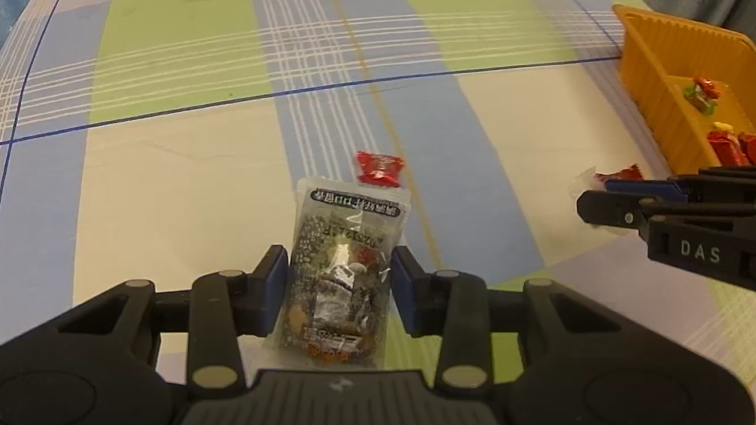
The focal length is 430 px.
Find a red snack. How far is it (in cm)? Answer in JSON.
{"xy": [381, 170], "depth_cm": 26.8}
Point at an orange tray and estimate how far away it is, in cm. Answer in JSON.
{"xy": [667, 51], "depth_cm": 35.0}
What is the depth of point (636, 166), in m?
0.28
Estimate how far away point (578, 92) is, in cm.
34.0
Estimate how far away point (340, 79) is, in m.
0.33
